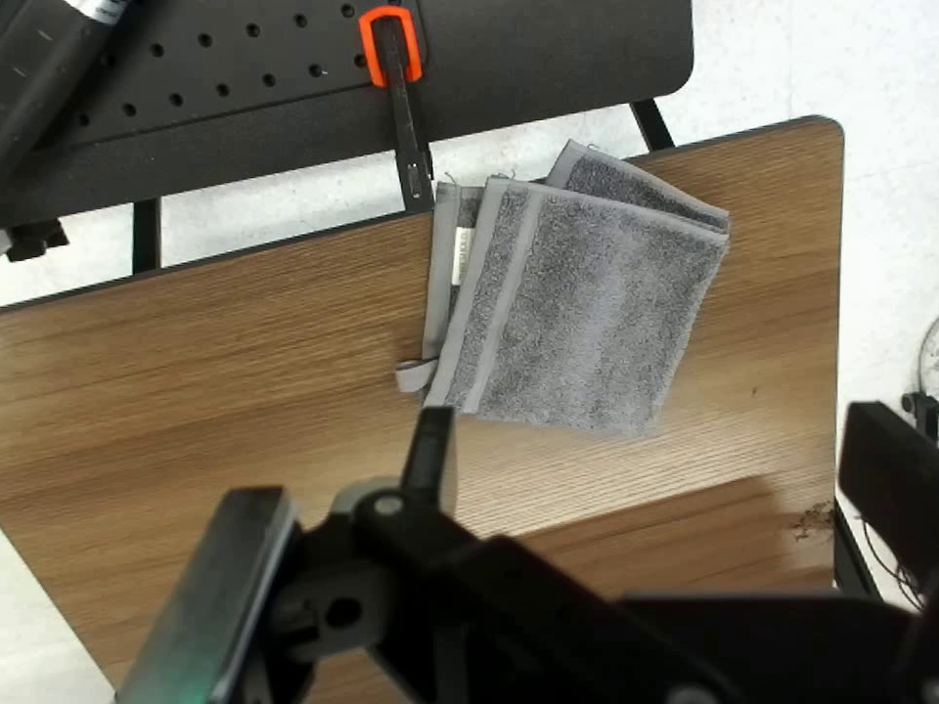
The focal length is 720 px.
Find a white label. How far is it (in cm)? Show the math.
Location: (464, 238)
Opposite edges: (456, 284), (465, 228)
Size in pixels = sqrt((465 - 456)^2 + (284 - 228)^2) = 57 px
True size ≈ 3.6 cm
Distance = focal length * true size / size in pixels = 720 * 3.6 / 57 = 45.5 cm
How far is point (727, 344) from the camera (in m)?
0.52
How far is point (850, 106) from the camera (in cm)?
112.8
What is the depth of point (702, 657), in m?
0.08
